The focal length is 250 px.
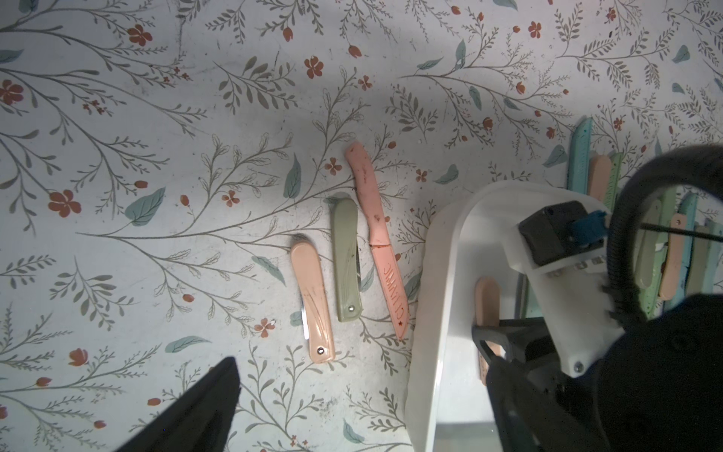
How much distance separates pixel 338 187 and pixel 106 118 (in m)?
0.178

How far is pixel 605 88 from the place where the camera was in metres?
0.289

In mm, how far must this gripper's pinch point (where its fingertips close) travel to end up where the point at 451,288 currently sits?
102

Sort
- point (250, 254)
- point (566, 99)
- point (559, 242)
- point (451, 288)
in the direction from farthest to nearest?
point (566, 99), point (250, 254), point (451, 288), point (559, 242)

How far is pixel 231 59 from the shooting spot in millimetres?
204

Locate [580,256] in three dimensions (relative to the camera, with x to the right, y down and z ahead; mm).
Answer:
(129, 17, 149)

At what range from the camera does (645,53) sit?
30.1 cm

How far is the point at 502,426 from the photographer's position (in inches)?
3.33

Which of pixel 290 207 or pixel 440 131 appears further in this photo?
pixel 440 131

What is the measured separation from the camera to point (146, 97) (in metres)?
0.192

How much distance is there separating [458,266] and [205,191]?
23.4cm

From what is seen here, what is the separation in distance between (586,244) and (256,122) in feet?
0.804

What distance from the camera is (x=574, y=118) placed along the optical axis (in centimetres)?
28.1

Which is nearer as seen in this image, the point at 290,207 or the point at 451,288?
the point at 451,288

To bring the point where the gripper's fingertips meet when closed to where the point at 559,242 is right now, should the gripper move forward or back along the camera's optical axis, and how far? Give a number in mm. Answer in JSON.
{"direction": "forward", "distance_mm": 54}

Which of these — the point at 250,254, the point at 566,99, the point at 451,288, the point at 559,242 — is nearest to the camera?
the point at 559,242

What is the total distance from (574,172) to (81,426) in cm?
49.0

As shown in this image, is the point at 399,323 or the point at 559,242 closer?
the point at 559,242

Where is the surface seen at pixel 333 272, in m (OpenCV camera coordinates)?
(-0.025, 0.040, 0.226)

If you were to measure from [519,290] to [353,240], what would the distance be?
0.183m

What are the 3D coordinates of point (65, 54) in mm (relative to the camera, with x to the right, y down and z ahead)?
(-211, -114, 180)

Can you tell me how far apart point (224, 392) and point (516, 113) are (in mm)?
318

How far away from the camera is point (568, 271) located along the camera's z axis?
0.154 metres

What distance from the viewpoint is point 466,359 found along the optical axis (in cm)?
25.2

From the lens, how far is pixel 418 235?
0.797 feet

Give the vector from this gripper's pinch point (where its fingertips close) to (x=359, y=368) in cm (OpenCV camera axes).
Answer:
(-0.2, 7.3, 13.7)

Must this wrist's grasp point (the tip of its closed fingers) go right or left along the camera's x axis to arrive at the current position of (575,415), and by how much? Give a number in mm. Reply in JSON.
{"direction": "right", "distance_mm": 126}
